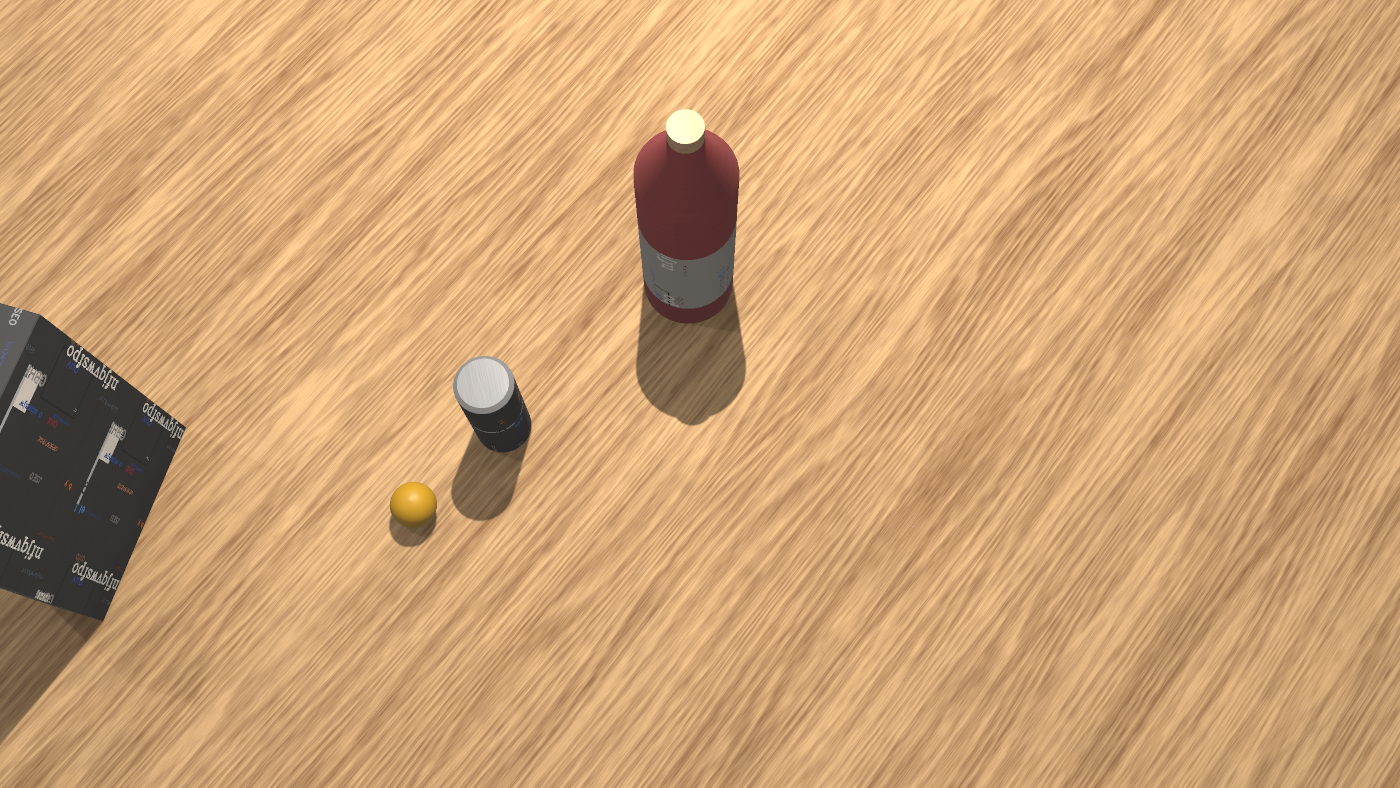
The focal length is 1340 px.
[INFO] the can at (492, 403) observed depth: 3.8 feet
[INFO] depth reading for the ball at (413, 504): 4.0 feet
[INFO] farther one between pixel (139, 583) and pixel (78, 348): Pixel (139, 583)
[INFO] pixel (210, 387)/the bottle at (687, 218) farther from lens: Pixel (210, 387)
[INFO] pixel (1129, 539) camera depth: 4.1 feet
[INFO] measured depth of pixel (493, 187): 4.5 feet
